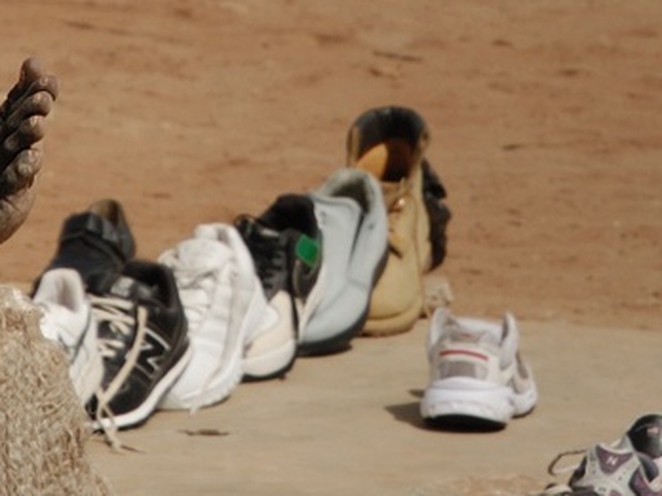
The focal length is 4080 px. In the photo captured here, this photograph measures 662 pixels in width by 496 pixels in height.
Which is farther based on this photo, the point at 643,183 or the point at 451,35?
the point at 451,35

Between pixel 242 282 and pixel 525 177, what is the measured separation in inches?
255

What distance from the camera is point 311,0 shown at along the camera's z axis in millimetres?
22324

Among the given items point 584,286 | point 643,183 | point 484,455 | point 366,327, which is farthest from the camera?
point 643,183

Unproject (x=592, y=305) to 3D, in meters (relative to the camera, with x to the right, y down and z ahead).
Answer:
(0.84, 0.18, 13.09)

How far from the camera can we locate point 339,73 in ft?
64.4

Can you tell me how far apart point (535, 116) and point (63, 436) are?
44.8 ft

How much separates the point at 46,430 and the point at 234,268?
17.4 ft

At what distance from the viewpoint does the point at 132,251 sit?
10.4 meters

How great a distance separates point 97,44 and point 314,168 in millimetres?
3580

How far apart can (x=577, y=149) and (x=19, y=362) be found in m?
12.8

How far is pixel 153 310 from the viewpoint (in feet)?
31.8

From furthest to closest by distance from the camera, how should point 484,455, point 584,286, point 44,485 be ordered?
point 584,286, point 484,455, point 44,485

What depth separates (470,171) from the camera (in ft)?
55.1

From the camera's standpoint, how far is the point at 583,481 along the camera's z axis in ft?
24.7

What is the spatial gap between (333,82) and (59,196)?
4.31 meters

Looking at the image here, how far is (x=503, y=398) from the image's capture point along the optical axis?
32.1ft

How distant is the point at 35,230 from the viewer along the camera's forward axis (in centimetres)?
1414

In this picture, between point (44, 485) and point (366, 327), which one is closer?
point (44, 485)

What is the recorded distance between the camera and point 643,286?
44.6 feet

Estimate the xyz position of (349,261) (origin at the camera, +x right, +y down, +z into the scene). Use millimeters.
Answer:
(50, 37, 11206)

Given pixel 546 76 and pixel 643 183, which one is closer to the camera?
pixel 643 183

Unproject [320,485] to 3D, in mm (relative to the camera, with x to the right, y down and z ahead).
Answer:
(-23, 518, 8888)
